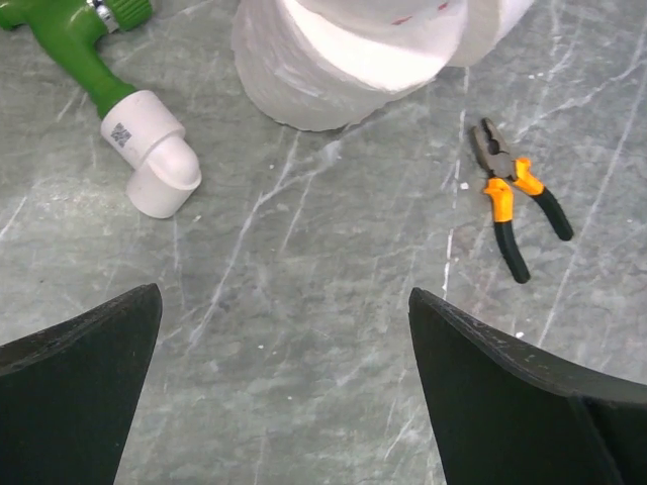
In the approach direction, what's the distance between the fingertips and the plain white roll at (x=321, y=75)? 4.9 inches
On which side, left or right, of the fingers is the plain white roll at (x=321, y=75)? right
